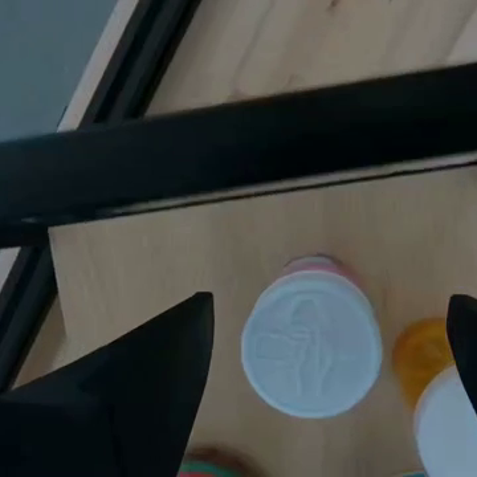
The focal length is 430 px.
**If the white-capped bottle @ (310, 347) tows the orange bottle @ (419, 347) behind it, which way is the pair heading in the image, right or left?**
Left

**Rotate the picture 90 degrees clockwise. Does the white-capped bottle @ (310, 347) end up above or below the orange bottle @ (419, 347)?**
Above

